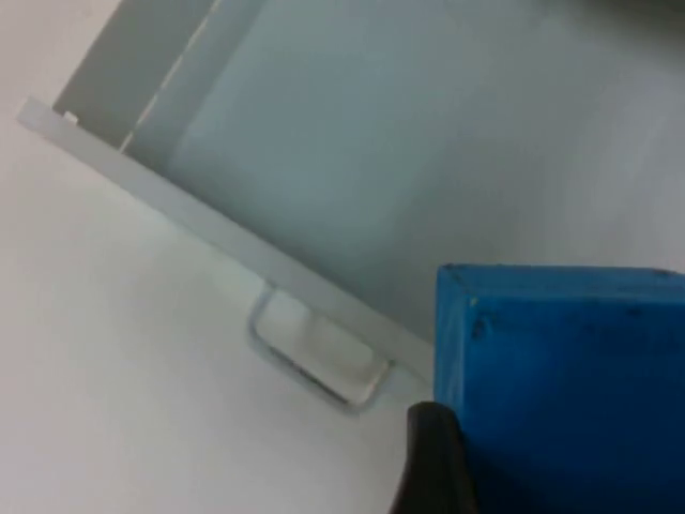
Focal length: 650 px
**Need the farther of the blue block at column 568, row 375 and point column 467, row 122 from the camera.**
point column 467, row 122

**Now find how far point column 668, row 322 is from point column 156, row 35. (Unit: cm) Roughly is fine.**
32

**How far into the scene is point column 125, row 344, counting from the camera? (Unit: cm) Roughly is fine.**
32

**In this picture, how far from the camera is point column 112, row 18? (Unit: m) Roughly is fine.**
0.33

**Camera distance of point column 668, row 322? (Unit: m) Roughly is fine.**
0.10

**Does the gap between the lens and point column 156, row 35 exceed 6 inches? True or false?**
true

